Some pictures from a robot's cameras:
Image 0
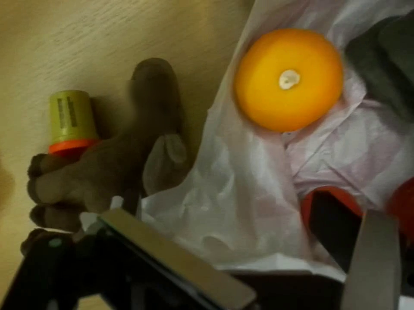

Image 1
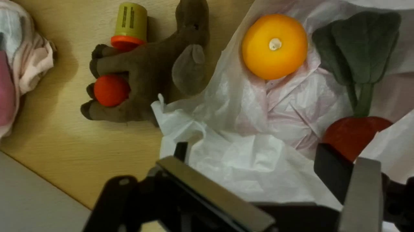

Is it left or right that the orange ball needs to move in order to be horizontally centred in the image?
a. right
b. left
b
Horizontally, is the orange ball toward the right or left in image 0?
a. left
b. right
b
